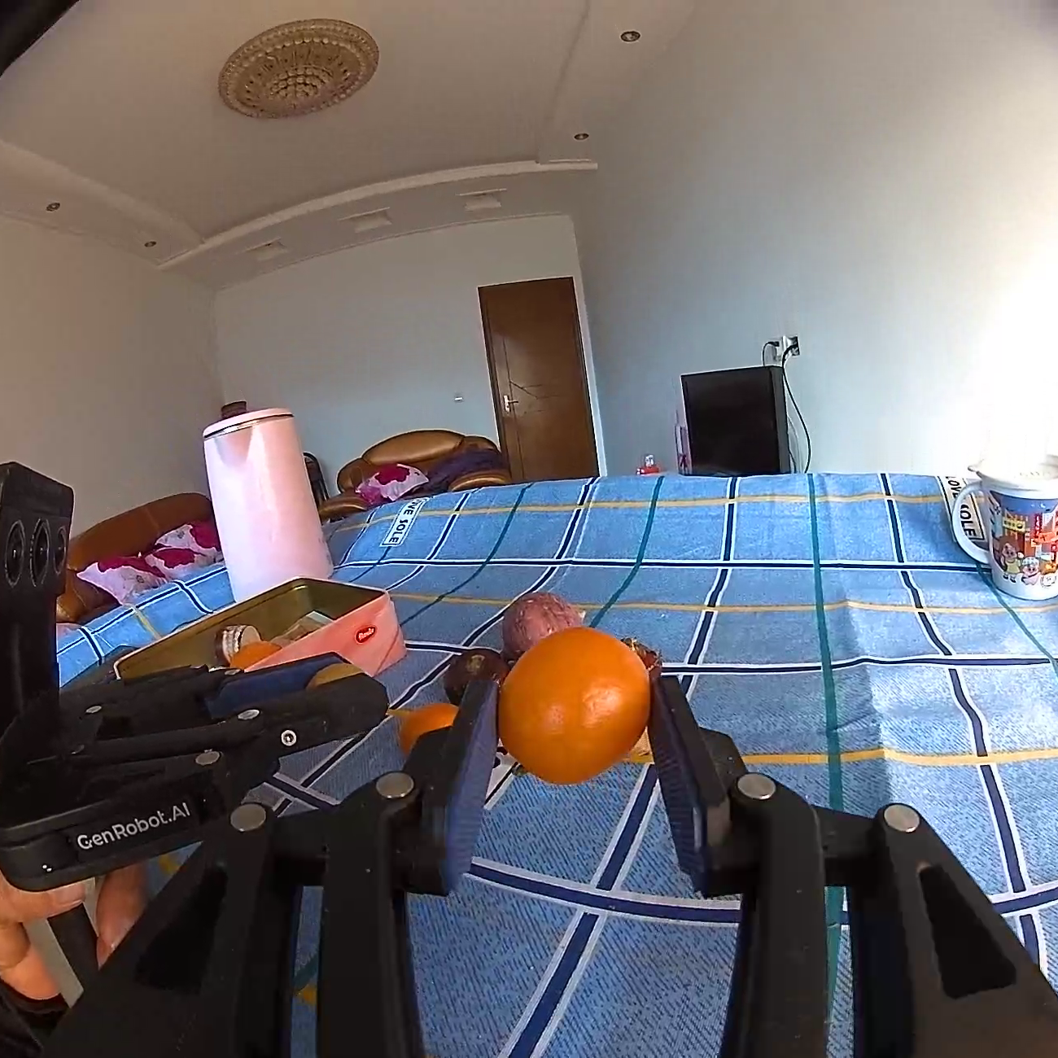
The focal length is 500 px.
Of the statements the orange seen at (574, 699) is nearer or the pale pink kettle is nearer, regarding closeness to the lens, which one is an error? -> the pale pink kettle is nearer
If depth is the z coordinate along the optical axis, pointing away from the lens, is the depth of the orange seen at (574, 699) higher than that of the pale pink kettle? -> no
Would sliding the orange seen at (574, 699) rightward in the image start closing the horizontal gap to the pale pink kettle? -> no
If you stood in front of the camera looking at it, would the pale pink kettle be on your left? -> no
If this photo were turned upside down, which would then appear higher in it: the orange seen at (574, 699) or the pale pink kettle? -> the orange
